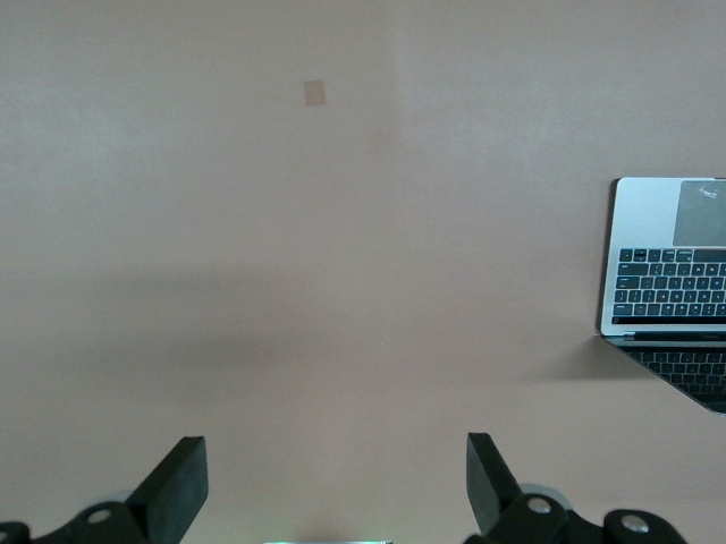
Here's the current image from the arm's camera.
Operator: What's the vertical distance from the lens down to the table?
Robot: 568mm.
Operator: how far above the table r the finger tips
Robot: 419mm.
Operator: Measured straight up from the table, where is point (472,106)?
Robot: 0mm.
